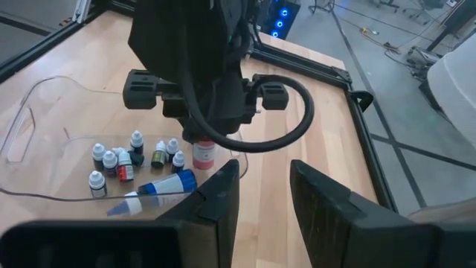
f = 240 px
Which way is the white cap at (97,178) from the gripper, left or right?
Left.
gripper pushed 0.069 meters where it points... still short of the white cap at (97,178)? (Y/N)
Y.
